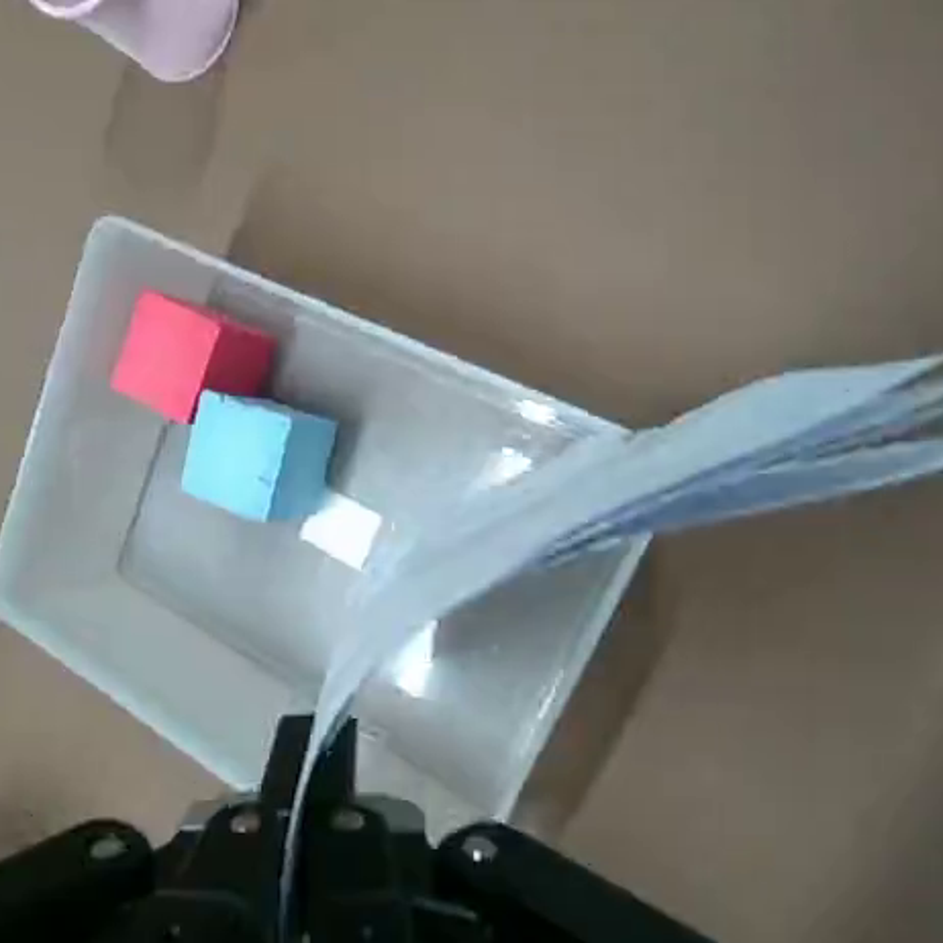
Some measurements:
teleop here, will the red block at (x=180, y=352) fit between the pads at 20 centimeters open? Yes or no?
Yes.
The blue block at (x=258, y=454) is how far from the camera? A rough figure will do.
43 centimeters.
